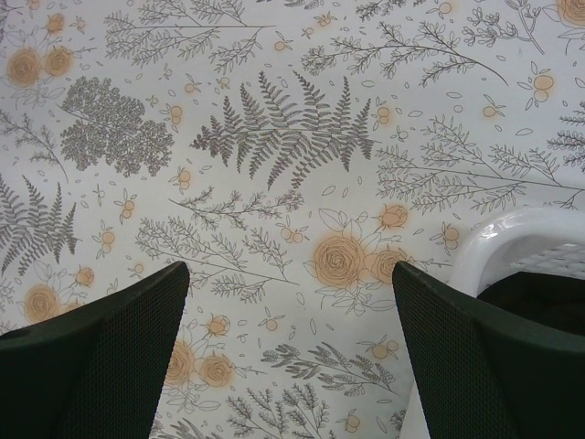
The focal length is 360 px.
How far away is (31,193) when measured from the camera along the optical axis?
0.351 meters

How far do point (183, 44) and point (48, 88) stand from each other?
14.7cm

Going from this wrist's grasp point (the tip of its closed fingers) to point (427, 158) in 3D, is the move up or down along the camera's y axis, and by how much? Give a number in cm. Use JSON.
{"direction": "up", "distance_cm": 7.0}

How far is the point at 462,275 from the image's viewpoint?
0.174 metres

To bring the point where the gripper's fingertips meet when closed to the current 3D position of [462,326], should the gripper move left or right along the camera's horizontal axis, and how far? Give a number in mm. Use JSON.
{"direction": "right", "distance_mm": 43}

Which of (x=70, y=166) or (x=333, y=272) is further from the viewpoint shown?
(x=70, y=166)

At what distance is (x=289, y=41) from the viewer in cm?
30.4

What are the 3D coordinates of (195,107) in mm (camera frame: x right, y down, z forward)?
(-87, -103, 319)

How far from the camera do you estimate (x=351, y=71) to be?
293 millimetres

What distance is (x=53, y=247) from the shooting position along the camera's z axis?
1.128 ft

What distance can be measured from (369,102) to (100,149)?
0.822 feet

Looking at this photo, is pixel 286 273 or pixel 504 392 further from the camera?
pixel 286 273

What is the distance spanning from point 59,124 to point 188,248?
18.3 centimetres

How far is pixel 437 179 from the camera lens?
0.277 m

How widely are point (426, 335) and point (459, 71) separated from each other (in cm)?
24.0

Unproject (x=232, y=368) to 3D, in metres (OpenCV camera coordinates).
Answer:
(-0.051, 0.123, 0.304)

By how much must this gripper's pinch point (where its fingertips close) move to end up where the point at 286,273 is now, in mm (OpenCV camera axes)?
(-4, 22, 148)

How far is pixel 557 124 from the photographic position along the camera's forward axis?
0.856 feet

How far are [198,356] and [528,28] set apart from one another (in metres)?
0.371

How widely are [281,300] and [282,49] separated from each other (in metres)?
0.212

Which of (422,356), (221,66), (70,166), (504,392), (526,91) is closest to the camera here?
(504,392)

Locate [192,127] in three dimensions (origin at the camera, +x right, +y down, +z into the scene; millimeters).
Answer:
(-89, -85, 319)

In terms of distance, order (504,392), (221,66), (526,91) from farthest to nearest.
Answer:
(221,66) > (526,91) > (504,392)

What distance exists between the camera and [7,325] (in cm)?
35.1

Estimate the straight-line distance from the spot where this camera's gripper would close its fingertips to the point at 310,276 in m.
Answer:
0.147

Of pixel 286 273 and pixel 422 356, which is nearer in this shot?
pixel 422 356

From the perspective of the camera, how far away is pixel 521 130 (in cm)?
26.6
